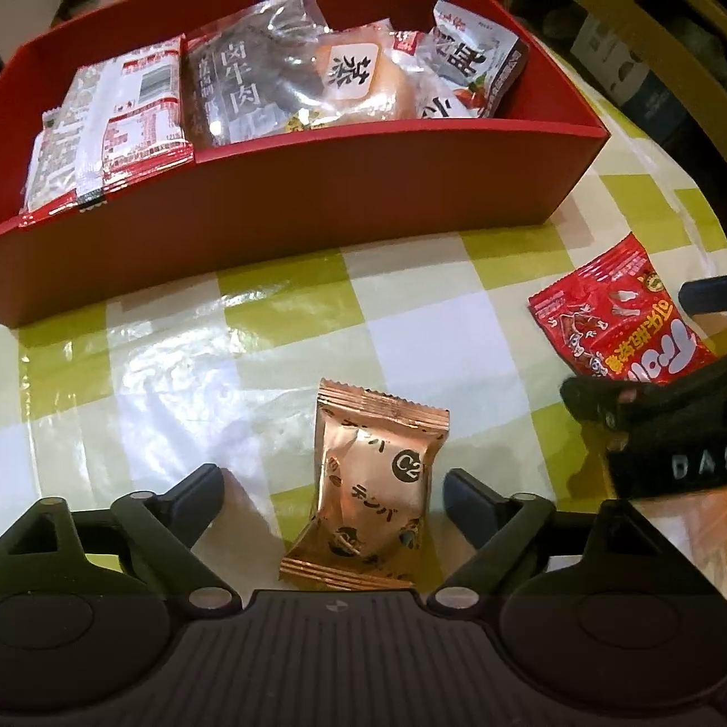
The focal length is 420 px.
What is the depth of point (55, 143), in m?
0.11
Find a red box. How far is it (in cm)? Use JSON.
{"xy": [282, 207], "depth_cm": 14.0}
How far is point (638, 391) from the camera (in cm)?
11.0
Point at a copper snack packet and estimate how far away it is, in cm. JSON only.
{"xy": [371, 487], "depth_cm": 14.1}
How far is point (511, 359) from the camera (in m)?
0.16
